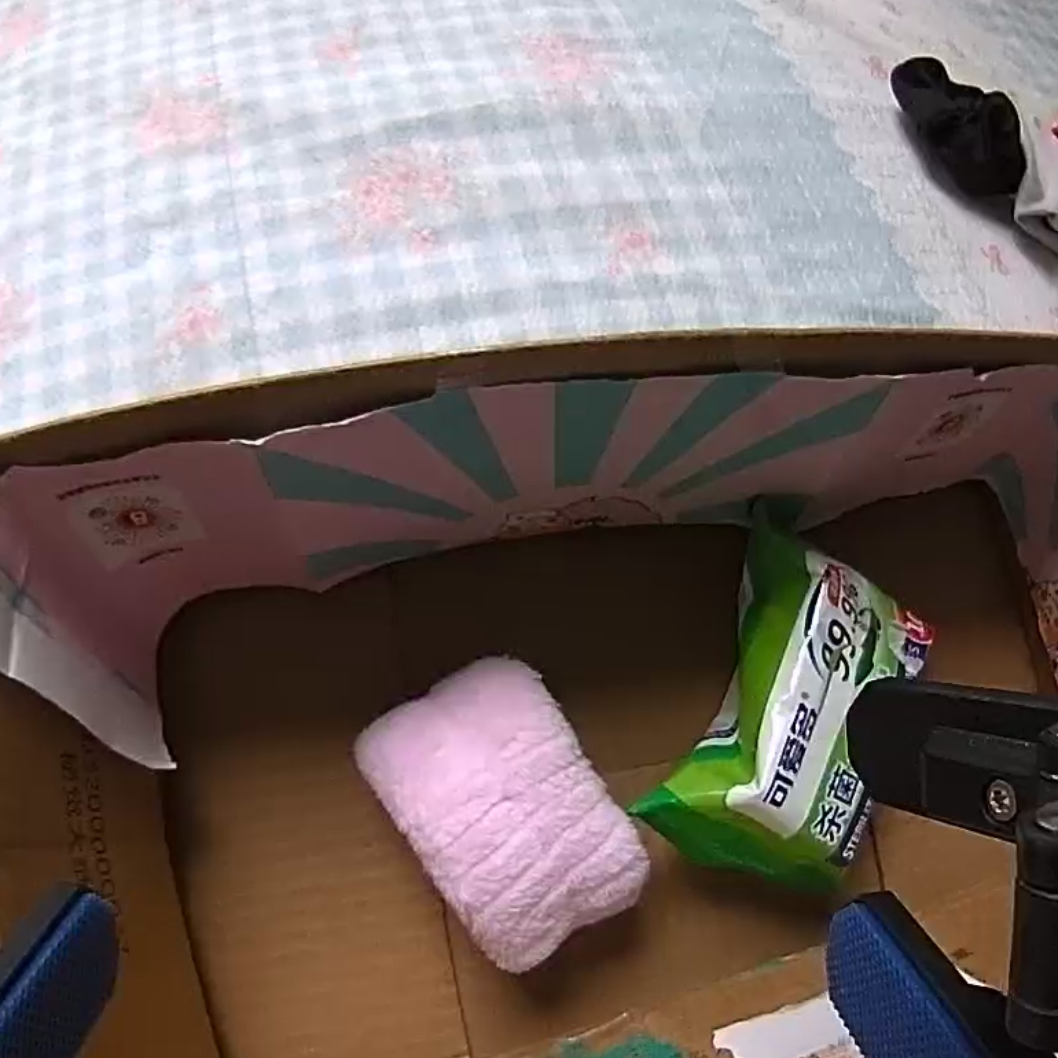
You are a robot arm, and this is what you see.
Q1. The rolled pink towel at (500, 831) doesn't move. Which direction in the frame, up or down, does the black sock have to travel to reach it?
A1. down

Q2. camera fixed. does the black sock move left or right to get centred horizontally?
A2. left

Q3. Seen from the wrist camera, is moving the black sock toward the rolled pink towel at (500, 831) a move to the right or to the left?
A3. left

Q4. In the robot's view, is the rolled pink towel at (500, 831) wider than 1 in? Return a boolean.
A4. True

